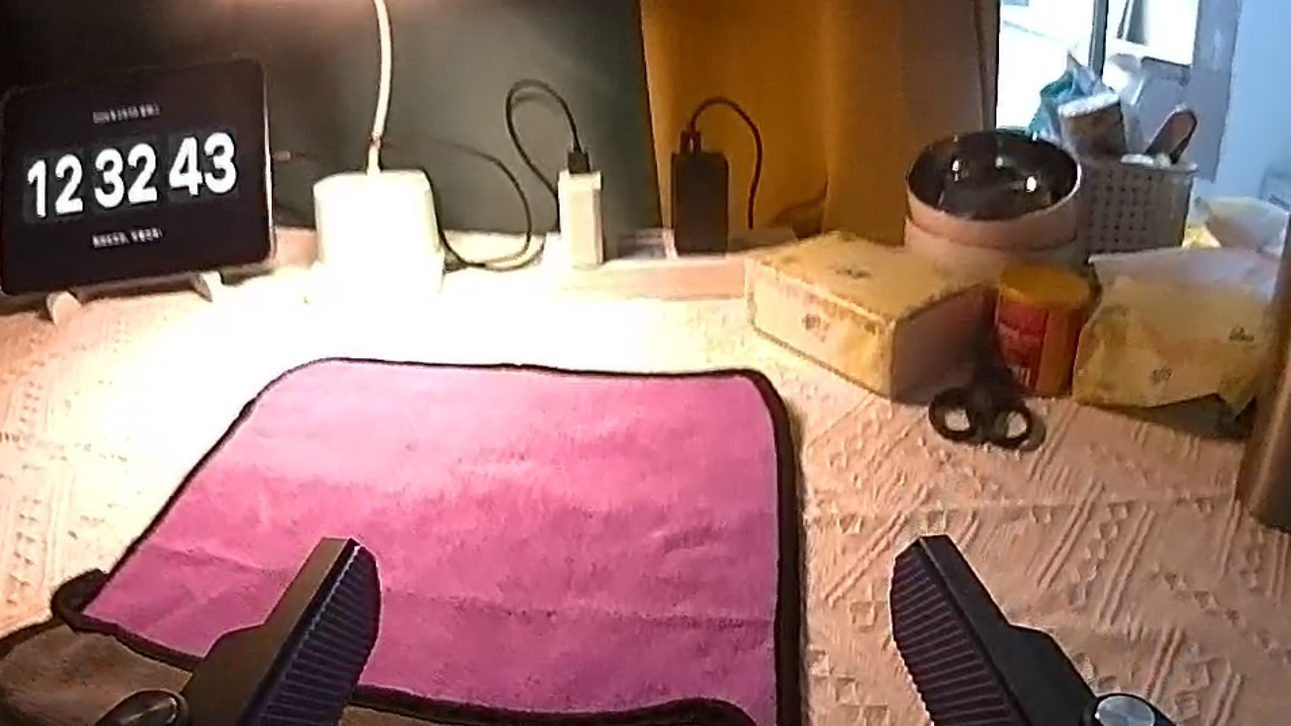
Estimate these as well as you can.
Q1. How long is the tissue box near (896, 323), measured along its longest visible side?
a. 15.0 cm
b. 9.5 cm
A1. a

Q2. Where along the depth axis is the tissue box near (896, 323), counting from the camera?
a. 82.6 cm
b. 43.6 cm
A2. b

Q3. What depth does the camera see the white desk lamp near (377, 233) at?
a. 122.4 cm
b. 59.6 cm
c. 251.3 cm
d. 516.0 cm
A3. b

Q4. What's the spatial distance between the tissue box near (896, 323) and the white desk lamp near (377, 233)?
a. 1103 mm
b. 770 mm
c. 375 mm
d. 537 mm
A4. c

